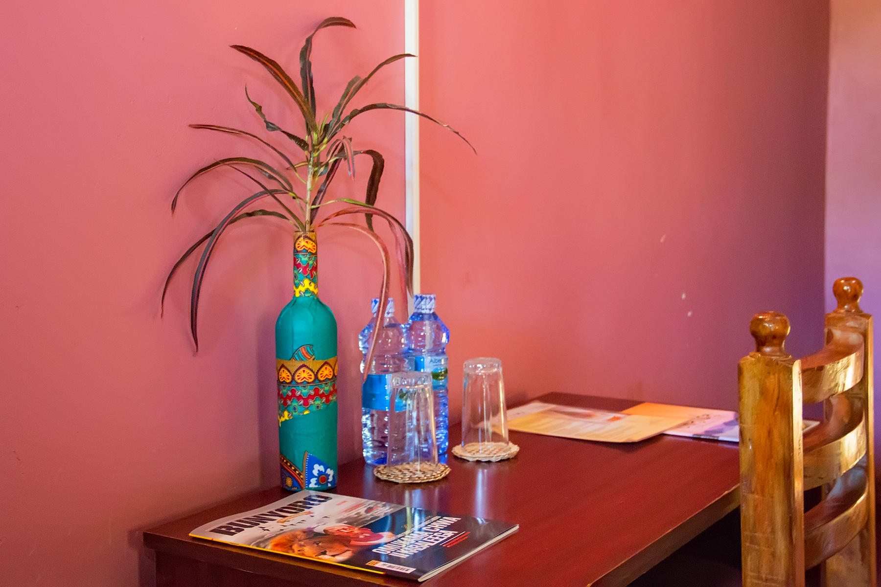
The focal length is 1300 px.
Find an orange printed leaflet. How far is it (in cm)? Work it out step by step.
Pixel: (700, 420)
Edges: (623, 412), (819, 422)
Span in pixels = √((819 − 623)² + (422 − 412)²) = 196 px
Actual span ≈ 27.9 cm
Distance = focal length × actual span ÷ span in pixels = 1300 × 27.9 ÷ 196 = 185.1 cm
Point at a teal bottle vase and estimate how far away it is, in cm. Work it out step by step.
Pixel: (308, 378)
Edges: (304, 232), (309, 487)
Span in pixels = √((309 − 304)² + (487 − 232)²) = 255 px
Actual span ≈ 29.6 cm
Distance = focal length × actual span ÷ span in pixels = 1300 × 29.6 ÷ 255 = 150.9 cm
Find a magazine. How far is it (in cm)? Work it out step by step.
Pixel: (359, 532)
Edges: (195, 530), (512, 532)
Span in pixels = √((512 − 195)² + (532 − 530)²) = 317 px
Actual span ≈ 33.5 cm
Distance = focal length × actual span ÷ span in pixels = 1300 × 33.5 ÷ 317 = 137.4 cm
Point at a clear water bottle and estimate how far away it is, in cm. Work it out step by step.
Pixel: (381, 380)
Edges: (372, 463), (389, 299)
Span in pixels = √((389 − 372)² + (463 − 299)²) = 165 px
Actual span ≈ 21.4 cm
Distance = focal length × actual span ÷ span in pixels = 1300 × 21.4 ÷ 165 = 168.6 cm
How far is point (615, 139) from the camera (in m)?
2.349
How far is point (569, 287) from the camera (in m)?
2.246
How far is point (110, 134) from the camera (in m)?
1.413
